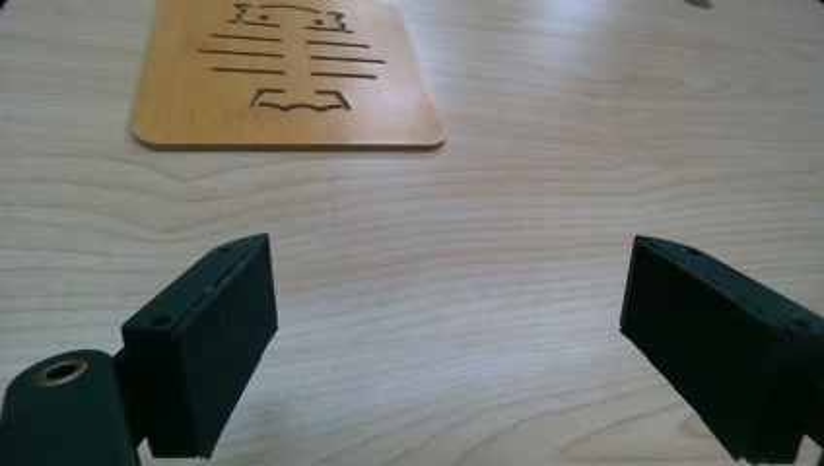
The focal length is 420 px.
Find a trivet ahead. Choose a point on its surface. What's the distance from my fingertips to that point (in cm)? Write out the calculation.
Where the fingertips would meet: at (448, 261), depth ~ 11.4 cm
Trivet ahead: at (286, 72), depth ~ 21.6 cm
Forward = object depth - fingertip depth = 21.6 - 11.4 = 10.2 cm
Right of the fingertips ~ -7.4 cm
Down from the fingertips ~ -9.0 cm
Total distance = sqrt(forward**2 + right**2 + down**2) = sqrt(10.2**2 + (-7.4)**2 + (-9.0)**2) = 15.5 cm
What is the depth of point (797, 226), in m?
0.238
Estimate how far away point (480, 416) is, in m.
0.137
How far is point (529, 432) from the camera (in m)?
0.137
